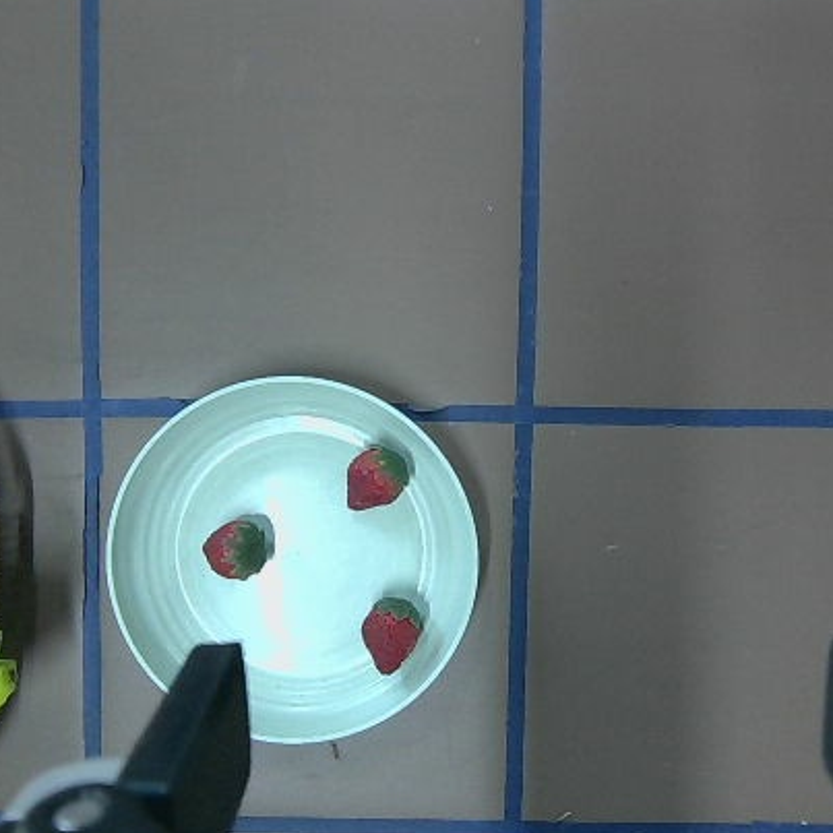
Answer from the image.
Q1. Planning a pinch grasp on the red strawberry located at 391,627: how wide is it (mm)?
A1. Maybe 30 millimeters.

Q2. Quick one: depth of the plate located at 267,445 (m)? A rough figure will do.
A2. The camera is 0.53 meters from the plate located at 267,445.

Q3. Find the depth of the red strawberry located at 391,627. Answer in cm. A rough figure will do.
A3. Maybe 51 centimeters.

